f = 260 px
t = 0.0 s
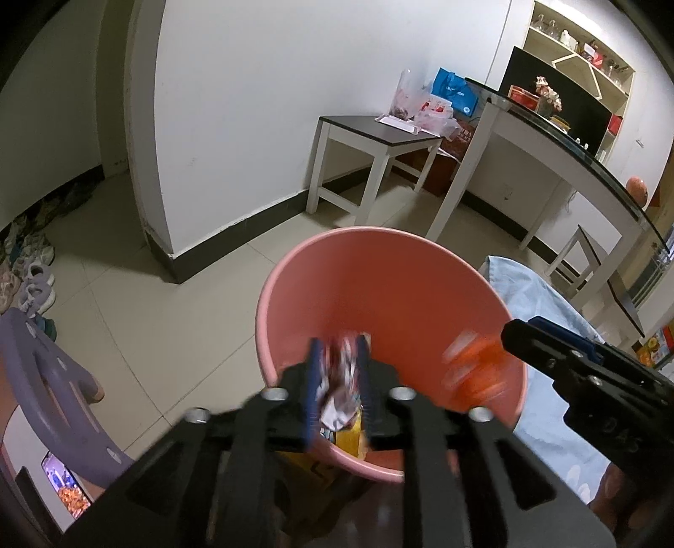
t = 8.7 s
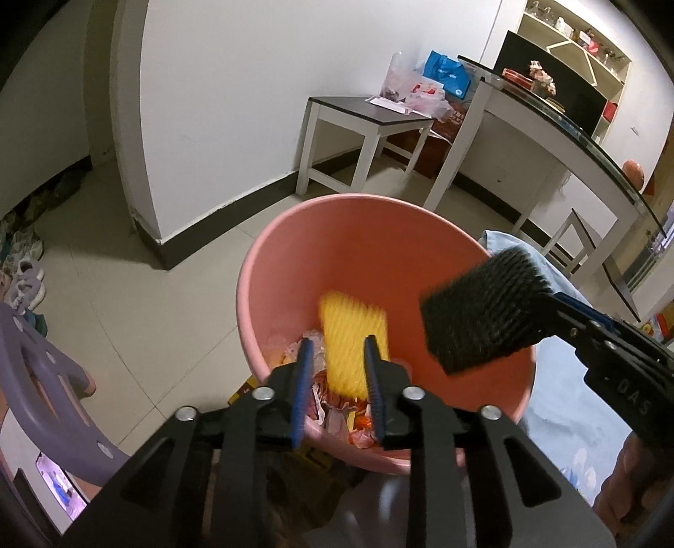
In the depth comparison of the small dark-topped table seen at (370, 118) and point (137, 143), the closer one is point (137, 143).
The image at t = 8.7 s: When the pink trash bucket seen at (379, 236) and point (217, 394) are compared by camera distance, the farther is point (217, 394).
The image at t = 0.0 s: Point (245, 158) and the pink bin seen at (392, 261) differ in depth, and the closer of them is the pink bin seen at (392, 261).
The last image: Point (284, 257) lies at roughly 199 mm from the camera.
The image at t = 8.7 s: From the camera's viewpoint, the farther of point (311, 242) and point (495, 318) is point (311, 242).
